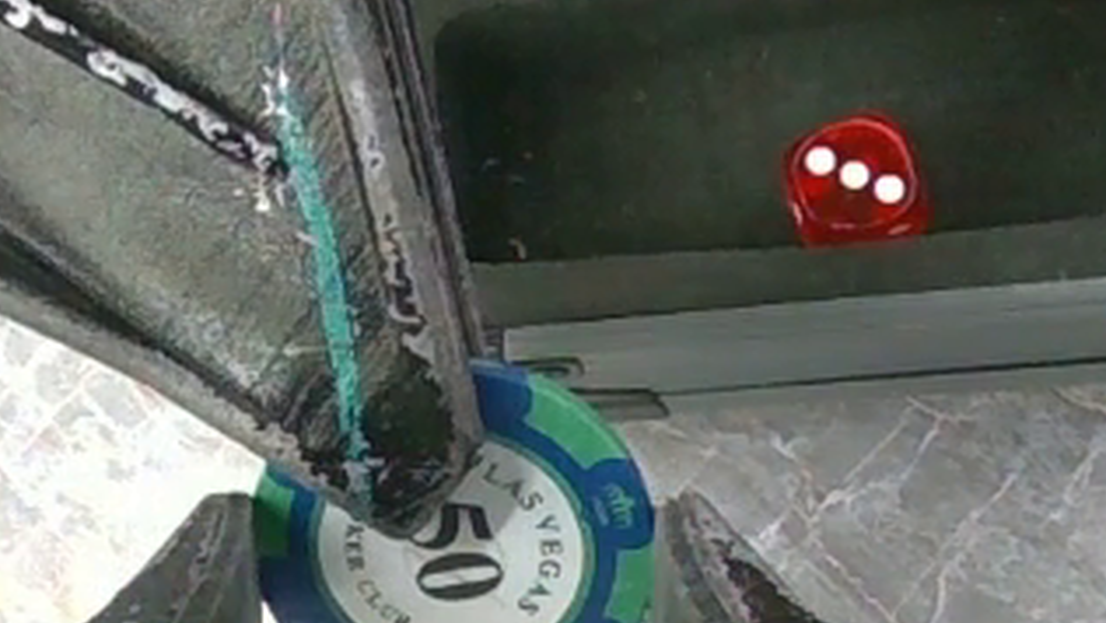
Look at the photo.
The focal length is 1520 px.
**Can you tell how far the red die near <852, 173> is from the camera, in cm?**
Somewhere near 22.0cm.

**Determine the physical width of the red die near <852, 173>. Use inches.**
Looks like 0.7in.

